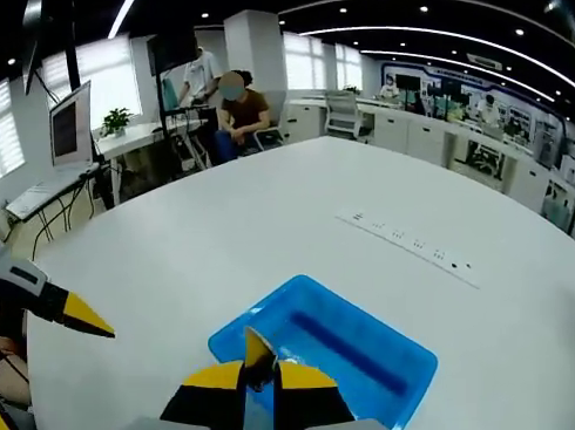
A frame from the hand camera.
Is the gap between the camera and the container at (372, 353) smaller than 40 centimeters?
Yes
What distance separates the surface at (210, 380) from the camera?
7.2 centimeters
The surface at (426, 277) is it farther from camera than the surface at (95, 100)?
No
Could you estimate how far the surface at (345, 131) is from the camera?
241.4 centimeters
